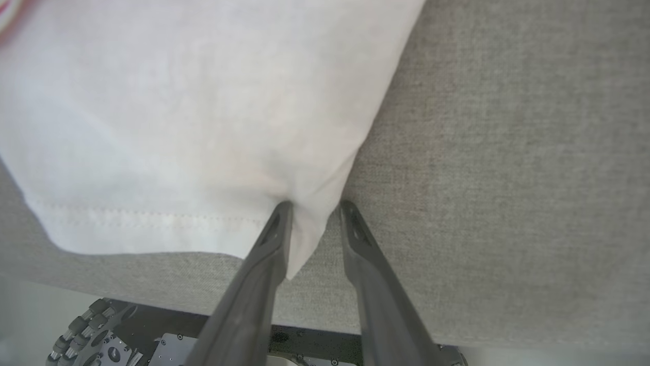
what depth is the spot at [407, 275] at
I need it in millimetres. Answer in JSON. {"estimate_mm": 97}
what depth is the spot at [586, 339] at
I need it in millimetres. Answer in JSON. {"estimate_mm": 97}
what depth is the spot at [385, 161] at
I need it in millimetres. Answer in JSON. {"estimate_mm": 79}
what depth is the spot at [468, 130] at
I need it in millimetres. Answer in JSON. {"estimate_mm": 70}
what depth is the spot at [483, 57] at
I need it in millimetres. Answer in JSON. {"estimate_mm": 63}
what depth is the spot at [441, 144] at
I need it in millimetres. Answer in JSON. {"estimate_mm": 74}
